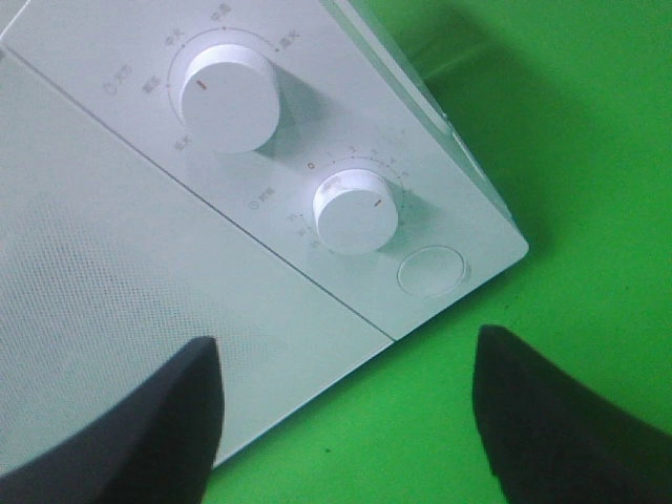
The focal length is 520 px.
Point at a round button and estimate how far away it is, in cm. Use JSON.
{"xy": [429, 270], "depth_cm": 27.2}
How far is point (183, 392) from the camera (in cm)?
10.3
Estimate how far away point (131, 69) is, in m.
0.198
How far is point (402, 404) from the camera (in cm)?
29.2
